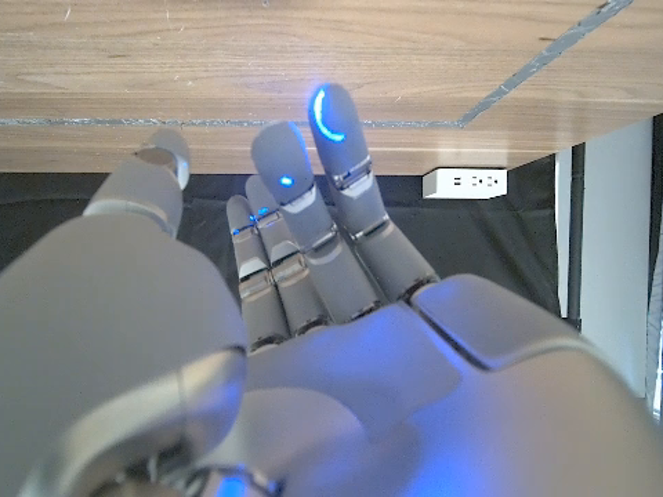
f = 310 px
Prompt: Estimate, in the real 3D scene, the distance from the spot at pixel 123,130 to the spot at pixel 189,104. (in cm)
Response: roughly 13.8 centimetres

Prompt: Tell me if the spot at pixel 123,130 is farther away than the spot at pixel 442,264.
Response: no

Prompt: Guess how far the spot at pixel 471,191 is from the lens. (in cm)
Response: roughly 62.8 centimetres

